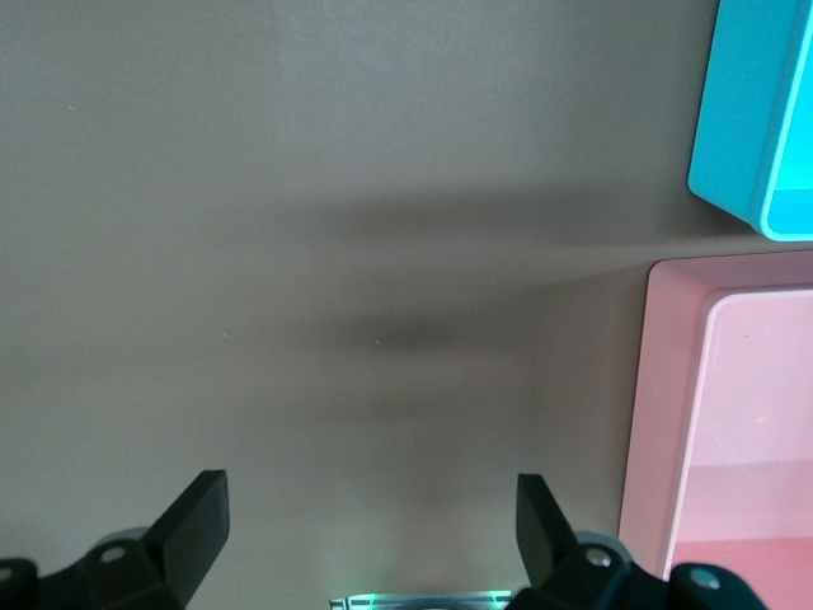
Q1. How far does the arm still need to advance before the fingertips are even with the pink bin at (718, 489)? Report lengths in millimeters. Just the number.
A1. 280

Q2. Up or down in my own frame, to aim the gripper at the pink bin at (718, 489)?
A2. down

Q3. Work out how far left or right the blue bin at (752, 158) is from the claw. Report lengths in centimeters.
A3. right: 20.8

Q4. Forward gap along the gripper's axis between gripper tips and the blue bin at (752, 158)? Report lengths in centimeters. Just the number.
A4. 12.9

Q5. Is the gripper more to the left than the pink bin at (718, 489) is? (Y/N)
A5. Y

